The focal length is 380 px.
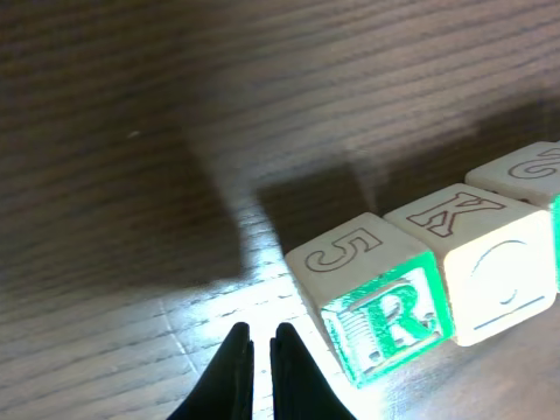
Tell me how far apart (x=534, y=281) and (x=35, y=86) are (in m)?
0.131

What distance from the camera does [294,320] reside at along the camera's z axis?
0.394 ft

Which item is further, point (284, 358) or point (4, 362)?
point (4, 362)

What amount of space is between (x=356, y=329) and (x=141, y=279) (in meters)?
0.058

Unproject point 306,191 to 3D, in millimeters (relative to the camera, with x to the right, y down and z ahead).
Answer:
(7, -5, 109)

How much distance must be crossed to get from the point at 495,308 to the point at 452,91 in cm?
6.1

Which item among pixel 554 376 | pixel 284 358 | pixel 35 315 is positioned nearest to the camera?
pixel 284 358

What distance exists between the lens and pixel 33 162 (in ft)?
0.289

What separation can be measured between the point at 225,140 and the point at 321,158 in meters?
0.027

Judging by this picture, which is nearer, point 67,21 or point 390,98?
point 67,21

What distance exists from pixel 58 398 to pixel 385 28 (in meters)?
0.139

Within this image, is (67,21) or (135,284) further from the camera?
(135,284)

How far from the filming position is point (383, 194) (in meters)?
0.116

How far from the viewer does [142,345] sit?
4.28 inches

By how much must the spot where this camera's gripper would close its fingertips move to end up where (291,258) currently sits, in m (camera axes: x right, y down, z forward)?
(0.009, -0.020, 0.013)

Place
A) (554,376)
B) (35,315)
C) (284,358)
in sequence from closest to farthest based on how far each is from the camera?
(284,358) → (35,315) → (554,376)

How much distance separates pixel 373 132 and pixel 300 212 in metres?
0.031

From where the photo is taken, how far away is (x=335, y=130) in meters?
0.106

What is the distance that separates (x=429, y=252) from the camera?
89 millimetres

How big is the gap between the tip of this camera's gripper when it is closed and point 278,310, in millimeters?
23

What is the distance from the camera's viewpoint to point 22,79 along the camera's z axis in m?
0.083

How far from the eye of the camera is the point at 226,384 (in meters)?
0.064

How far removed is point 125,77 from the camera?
0.291 feet

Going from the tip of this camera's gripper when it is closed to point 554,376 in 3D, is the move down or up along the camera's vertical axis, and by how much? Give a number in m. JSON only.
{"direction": "down", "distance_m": 0.035}

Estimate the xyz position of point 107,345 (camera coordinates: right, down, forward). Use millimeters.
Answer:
(-50, 39, 106)

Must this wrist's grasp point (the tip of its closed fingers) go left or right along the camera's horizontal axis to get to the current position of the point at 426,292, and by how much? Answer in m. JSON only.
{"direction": "right", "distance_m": 0.041}

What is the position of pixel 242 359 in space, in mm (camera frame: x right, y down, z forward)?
(-8, 30, 75)
